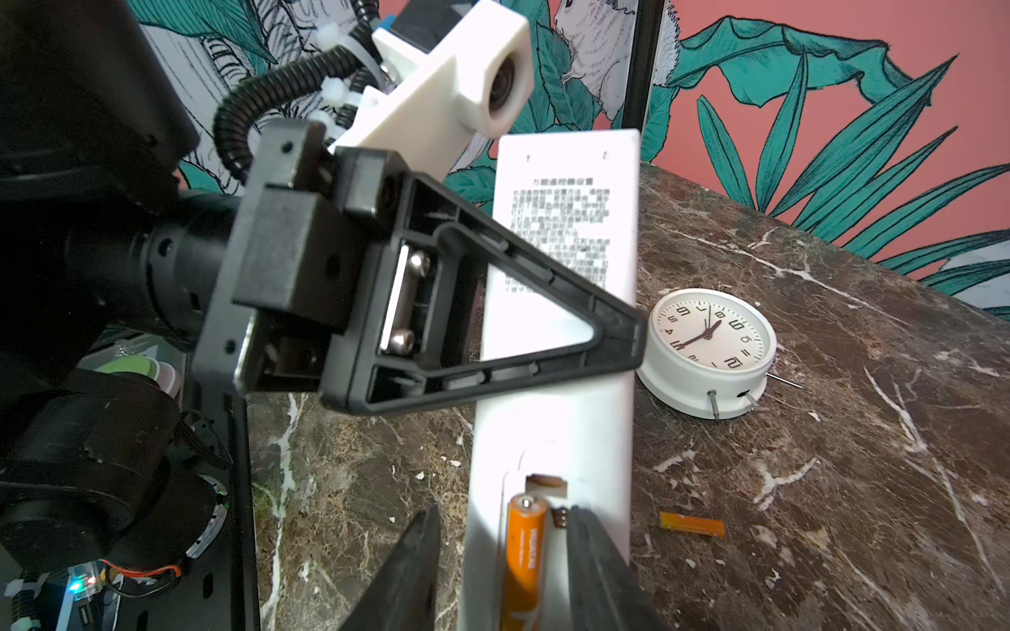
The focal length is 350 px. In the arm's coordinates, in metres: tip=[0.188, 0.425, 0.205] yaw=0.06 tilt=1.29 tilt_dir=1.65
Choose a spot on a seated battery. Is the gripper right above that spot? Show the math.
Seated battery: pixel (525, 562)
Going straight down, the gripper lands at: (499, 540)
Gap right in the image ~ 0.008 m
Gap up in the image ~ -0.006 m
Image right, in the arm's axes = (cos(yaw), sin(yaw)) = (cos(0.06), sin(0.06)) = (0.998, 0.060)
Image up, in the arm's axes = (-sin(yaw), cos(yaw)) = (-0.060, 0.998)
Move = gap right * image right + gap up * image up = 0.008 * (0.998, 0.060) + (-0.006) * (-0.060, 0.998) = (0.008, -0.006) m
New position = tip + move = (0.188, 0.425) + (0.008, -0.006) = (0.196, 0.419) m
Distance to move = sqrt(0.008**2 + (-0.006)**2) = 0.010 m
Lined up (within 0.02 m)? 0.010 < 0.02, so yes
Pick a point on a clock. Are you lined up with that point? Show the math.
Clock: pixel (711, 339)
Going straight down, the gripper lands at: (499, 540)
Gap right in the image ~ 0.184 m
Gap up in the image ~ 0.190 m
Image right, in the arm's axes = (cos(yaw), sin(yaw)) = (cos(0.06), sin(0.06)) = (0.998, 0.060)
Image up, in the arm's axes = (-sin(yaw), cos(yaw)) = (-0.060, 0.998)
Move = gap right * image right + gap up * image up = 0.184 * (0.998, 0.060) + 0.190 * (-0.060, 0.998) = (0.172, 0.201) m
New position = tip + move = (0.188, 0.425) + (0.172, 0.201) = (0.360, 0.626) m
Distance to move = sqrt(0.172**2 + 0.201**2) = 0.265 m
Lined up (within 0.02 m)? 0.265 >= 0.02, so no
